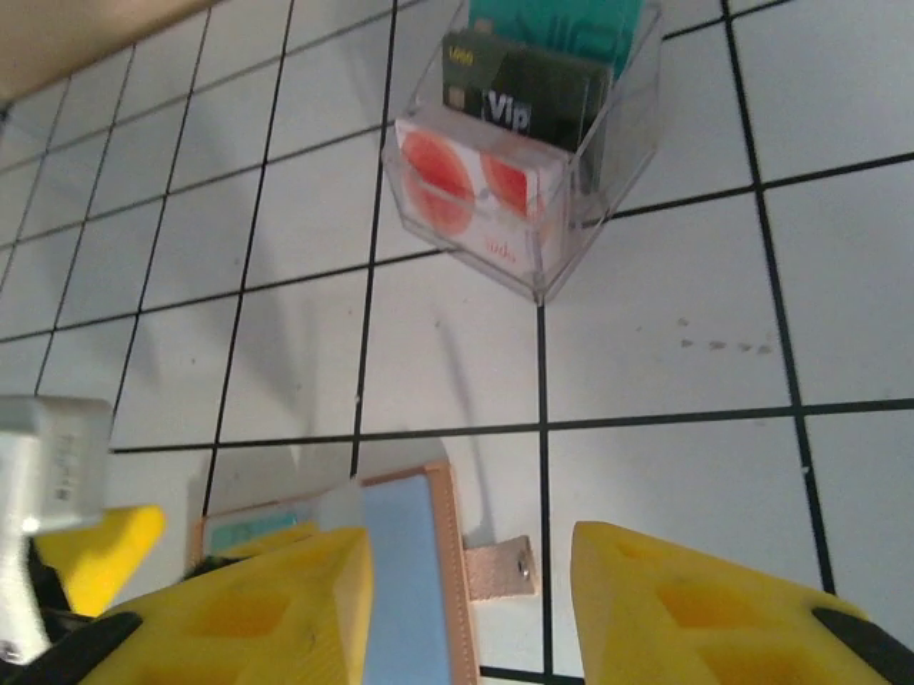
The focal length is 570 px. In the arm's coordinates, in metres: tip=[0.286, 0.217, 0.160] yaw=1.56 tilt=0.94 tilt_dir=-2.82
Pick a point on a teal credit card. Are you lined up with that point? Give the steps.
Teal credit card: pixel (594, 29)
Going straight down, the gripper lands at: (631, 572)
Gap right in the image ~ 0.026 m (as if seen from straight overhead; perspective puts the point's pixel left of the landing spot)
Gap up in the image ~ 0.208 m
Image right, in the arm's axes = (cos(yaw), sin(yaw)) = (cos(1.56), sin(1.56)) = (0.011, 1.000)
Image up, in the arm's axes = (-sin(yaw), cos(yaw)) = (-1.000, 0.011)
Move = gap right * image right + gap up * image up = 0.026 * (0.011, 1.000) + 0.208 * (-1.000, 0.011) = (-0.208, 0.028) m
Target = tip + move = (0.286, 0.217) + (-0.208, 0.028) = (0.078, 0.245) m
Length of the move = sqrt((-0.208)**2 + 0.028**2) = 0.210 m
Lined up (within 0.02 m)? 0.210 >= 0.02, so no
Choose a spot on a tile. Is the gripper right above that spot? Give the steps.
Tile: pixel (677, 338)
Going straight down, the gripper lands at: (631, 572)
Gap right in the image ~ 0.032 m
Gap up in the image ~ 0.091 m
Image right, in the arm's axes = (cos(yaw), sin(yaw)) = (cos(1.56), sin(1.56)) = (0.011, 1.000)
Image up, in the arm's axes = (-sin(yaw), cos(yaw)) = (-1.000, 0.011)
Move = gap right * image right + gap up * image up = 0.032 * (0.011, 1.000) + 0.091 * (-1.000, 0.011) = (-0.091, 0.033) m
Target = tip + move = (0.286, 0.217) + (-0.091, 0.033) = (0.195, 0.250) m
Length of the move = sqrt((-0.091)**2 + 0.033**2) = 0.097 m
Lined up (within 0.02 m)? 0.097 >= 0.02, so no
